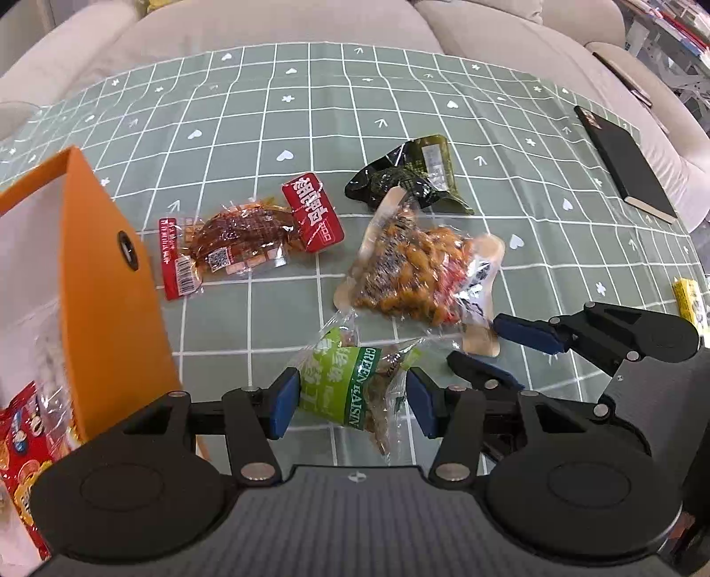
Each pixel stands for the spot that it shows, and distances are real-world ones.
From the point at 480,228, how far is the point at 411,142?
0.093 meters

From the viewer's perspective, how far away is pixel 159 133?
0.280m

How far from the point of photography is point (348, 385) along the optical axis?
13.7 centimetres

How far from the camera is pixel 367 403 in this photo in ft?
0.444

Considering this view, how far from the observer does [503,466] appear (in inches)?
2.28

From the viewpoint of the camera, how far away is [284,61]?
1.169ft

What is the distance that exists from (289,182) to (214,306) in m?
0.112

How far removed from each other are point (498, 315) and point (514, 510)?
179mm

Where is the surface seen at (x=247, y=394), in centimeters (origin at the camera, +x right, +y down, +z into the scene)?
(-3.5, 3.1, 9.9)

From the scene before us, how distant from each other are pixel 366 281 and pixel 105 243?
0.162 meters

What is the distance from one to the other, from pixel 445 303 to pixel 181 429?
0.175m

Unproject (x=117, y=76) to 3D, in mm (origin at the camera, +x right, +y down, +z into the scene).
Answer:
(-385, -355, 337)

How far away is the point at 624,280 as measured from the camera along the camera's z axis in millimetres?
265

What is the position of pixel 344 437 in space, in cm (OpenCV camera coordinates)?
(-0.7, 8.5, 18.7)

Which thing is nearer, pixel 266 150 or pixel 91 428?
pixel 91 428

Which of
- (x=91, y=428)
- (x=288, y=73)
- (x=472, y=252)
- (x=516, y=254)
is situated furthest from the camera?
(x=288, y=73)

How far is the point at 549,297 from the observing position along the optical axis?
24.3cm

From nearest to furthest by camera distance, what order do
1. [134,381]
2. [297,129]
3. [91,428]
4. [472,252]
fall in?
[91,428]
[134,381]
[472,252]
[297,129]

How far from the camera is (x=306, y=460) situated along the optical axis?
179 millimetres

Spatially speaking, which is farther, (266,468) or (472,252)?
(472,252)

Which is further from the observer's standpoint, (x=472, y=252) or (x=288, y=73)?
(x=288, y=73)

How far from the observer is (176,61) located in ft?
1.150

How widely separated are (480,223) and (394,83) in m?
0.227
